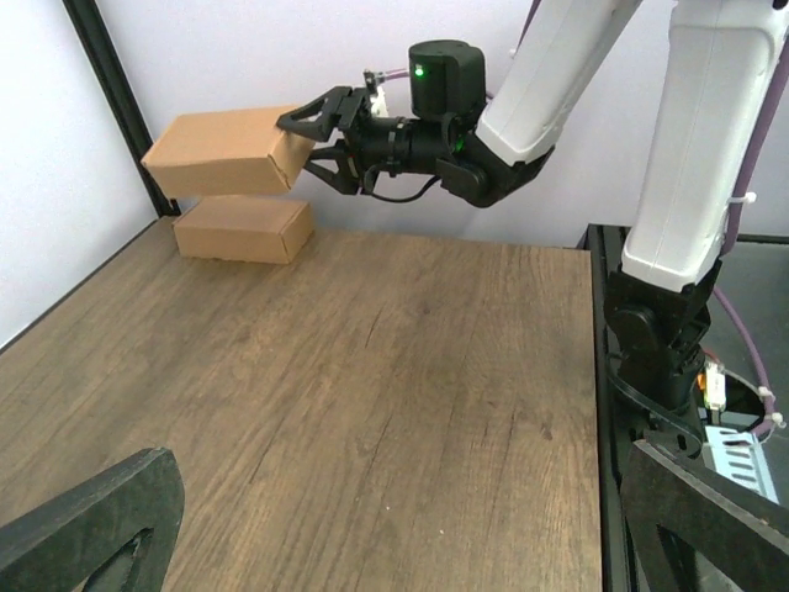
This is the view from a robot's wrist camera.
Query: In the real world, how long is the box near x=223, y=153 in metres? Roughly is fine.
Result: 0.20
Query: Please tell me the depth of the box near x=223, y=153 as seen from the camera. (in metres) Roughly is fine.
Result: 0.53
